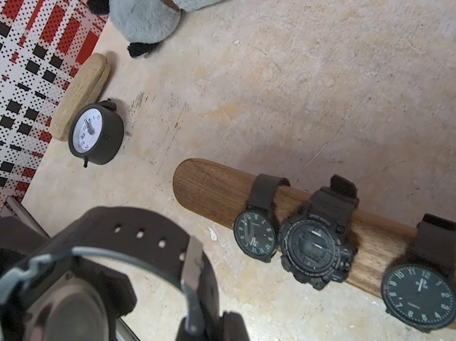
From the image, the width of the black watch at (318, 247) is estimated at five centimetres.
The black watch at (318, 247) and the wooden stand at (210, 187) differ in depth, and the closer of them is the black watch.
